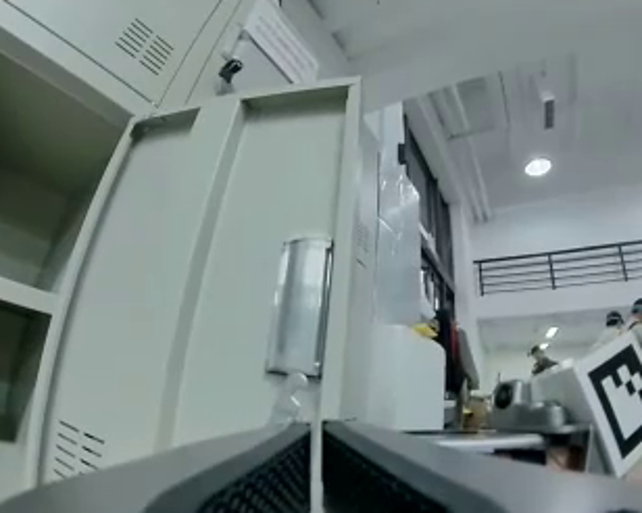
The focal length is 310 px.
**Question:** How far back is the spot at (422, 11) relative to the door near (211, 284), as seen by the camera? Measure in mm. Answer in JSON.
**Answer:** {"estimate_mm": 1138}

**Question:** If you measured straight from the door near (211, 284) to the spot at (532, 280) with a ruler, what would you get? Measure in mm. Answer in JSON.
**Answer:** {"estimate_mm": 6206}

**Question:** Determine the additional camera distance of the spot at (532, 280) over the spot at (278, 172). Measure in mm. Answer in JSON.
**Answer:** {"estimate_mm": 4811}

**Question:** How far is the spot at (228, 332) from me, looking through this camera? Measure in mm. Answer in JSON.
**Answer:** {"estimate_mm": 192}

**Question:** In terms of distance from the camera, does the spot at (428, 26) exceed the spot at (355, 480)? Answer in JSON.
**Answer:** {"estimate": true}

